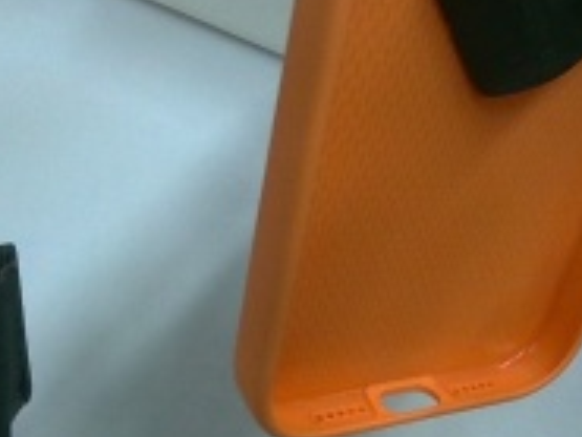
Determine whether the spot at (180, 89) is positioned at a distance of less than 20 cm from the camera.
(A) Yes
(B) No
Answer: (B)
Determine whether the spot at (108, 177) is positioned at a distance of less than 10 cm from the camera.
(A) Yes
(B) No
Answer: (B)
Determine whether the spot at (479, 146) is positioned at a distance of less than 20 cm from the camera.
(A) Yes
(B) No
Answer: (A)
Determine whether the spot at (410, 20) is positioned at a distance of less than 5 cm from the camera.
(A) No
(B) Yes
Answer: (A)
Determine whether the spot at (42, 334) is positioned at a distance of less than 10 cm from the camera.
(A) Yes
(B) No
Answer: (B)
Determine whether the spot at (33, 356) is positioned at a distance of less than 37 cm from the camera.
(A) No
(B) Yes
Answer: (B)
